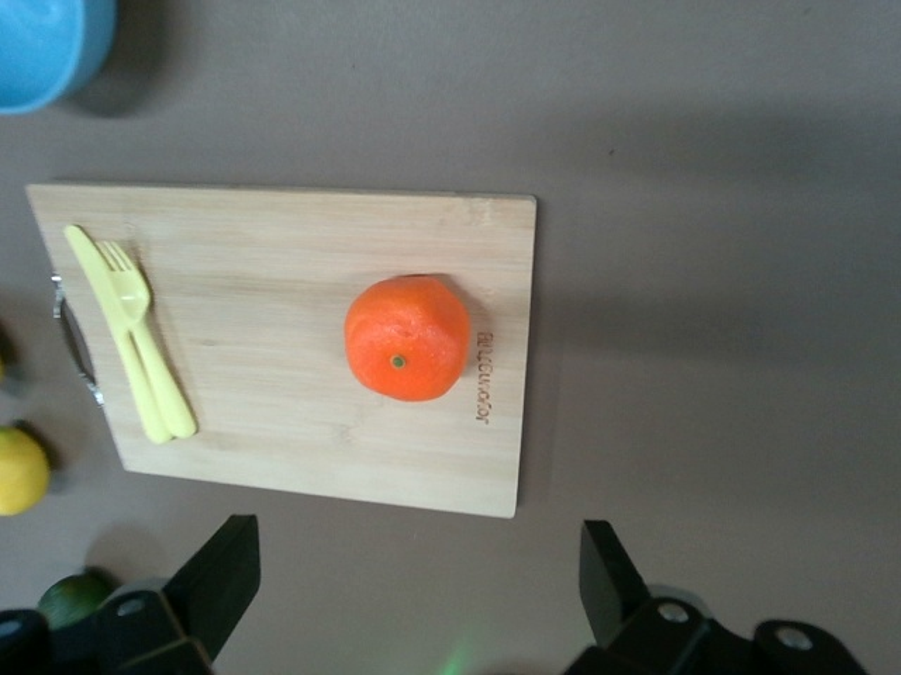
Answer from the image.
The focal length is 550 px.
In the actual world, the wooden cutting board at pixel (268, 281) is how far from the orange at pixel (407, 338), in metres? Format: JSON
=> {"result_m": 0.121}
What is the distance between the camera and the orange, in metres? Format: JSON
=> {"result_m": 0.296}
How wide is the orange, for grasping purposes, in metres? Format: JSON
=> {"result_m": 0.072}
Estimate the camera's range to the wooden cutting board. [metres] Format: JSON
=> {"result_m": 0.358}
